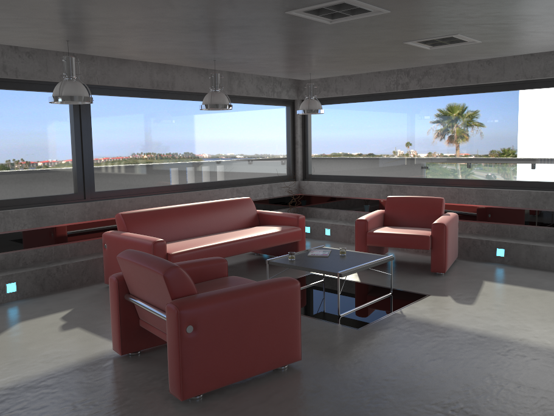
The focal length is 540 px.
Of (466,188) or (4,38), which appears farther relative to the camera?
(466,188)

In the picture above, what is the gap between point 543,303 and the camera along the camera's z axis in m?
5.52

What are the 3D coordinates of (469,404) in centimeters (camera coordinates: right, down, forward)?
(122, 125, 345)

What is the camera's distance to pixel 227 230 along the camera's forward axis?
24.5 ft

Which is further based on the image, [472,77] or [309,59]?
[472,77]

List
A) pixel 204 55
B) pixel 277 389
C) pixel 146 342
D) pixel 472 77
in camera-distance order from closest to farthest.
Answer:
pixel 277 389 < pixel 146 342 < pixel 204 55 < pixel 472 77

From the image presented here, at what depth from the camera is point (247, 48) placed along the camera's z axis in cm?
551

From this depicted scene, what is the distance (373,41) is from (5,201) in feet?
14.6

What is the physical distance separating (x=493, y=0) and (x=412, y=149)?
4.93 metres

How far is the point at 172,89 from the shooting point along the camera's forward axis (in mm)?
7728

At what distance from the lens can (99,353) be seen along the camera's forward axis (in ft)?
14.4

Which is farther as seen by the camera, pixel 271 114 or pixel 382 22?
pixel 271 114

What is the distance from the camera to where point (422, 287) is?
6205 mm

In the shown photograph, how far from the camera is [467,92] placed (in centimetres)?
791

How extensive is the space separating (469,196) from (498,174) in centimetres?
51

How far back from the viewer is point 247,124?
913 cm

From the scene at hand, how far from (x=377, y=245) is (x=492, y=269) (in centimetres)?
152

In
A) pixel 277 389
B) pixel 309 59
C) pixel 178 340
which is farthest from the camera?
pixel 309 59

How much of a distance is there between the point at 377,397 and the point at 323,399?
0.36 metres

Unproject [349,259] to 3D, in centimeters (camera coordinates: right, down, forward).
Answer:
(77, 55, 579)

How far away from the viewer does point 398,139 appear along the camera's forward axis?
8.79 metres

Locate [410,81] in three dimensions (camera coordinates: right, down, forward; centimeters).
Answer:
(207, -196, 834)

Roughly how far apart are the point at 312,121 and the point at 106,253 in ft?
16.2
